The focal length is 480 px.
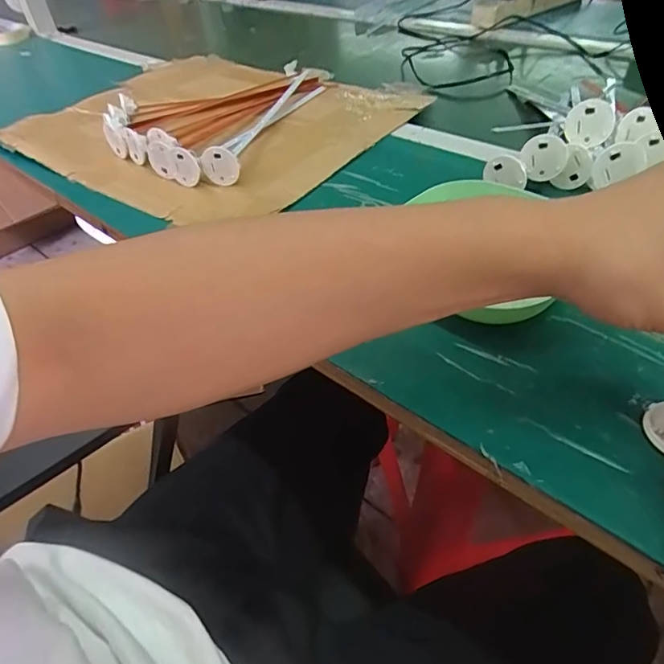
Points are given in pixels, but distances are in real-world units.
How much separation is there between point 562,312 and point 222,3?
1.45 meters

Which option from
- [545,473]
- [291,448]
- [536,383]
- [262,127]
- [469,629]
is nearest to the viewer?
[545,473]

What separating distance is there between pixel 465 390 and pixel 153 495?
33.4cm

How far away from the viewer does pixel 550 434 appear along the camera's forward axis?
266 mm

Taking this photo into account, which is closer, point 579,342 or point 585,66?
point 579,342

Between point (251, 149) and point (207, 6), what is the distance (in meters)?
1.12

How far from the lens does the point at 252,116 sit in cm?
61.9

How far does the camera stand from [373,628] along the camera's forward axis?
1.406 ft

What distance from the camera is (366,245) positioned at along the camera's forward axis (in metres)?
0.19

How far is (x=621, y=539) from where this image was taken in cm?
22.5

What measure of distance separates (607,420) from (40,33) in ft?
4.34

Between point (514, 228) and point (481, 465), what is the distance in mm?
137

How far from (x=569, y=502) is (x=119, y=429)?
41.2 cm

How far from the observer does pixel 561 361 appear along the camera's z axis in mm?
303

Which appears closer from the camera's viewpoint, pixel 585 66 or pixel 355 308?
pixel 355 308

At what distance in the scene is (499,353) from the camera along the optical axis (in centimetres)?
30.9

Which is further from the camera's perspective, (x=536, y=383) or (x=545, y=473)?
(x=536, y=383)

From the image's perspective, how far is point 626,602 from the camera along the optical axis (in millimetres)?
412

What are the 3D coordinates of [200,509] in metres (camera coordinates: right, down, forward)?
(-0.118, 0.159, 0.430)

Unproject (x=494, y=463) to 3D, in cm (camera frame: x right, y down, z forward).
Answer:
(8.8, 7.1, 25.8)

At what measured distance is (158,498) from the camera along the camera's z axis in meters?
0.46

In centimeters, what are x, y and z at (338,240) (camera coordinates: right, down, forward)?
(0.3, -3.7, 19.3)

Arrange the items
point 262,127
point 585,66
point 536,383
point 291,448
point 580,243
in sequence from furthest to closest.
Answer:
point 585,66, point 291,448, point 262,127, point 536,383, point 580,243
